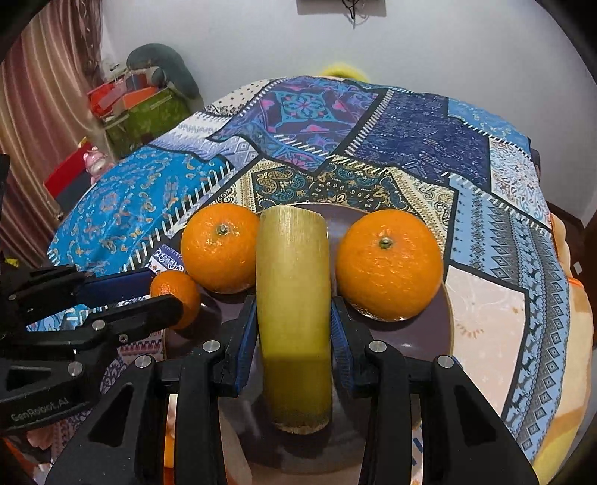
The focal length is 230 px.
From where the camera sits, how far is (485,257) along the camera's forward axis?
6.24 inches

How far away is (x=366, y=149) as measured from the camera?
0.903 ft

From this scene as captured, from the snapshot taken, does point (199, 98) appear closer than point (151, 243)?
No

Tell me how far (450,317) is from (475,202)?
17.5cm

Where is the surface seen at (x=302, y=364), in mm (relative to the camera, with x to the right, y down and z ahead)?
(5, 52, 94)

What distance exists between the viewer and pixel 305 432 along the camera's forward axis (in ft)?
0.289

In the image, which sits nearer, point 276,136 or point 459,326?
point 459,326

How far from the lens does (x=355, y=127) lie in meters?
0.306

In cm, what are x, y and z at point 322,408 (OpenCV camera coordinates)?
(1.5, 7.9, 9.3)

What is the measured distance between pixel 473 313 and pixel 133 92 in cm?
155.6

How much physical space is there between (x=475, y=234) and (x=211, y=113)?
1.452 ft

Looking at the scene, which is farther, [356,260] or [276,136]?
[276,136]

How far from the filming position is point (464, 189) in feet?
0.693

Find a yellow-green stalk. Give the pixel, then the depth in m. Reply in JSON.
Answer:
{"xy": [294, 317], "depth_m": 0.098}

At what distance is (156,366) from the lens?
0.212 feet

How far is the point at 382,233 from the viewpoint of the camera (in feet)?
0.380

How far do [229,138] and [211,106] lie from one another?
0.165 meters

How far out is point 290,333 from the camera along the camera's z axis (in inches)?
3.81

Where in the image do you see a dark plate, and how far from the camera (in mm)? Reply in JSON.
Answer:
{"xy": [429, 336], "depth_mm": 118}
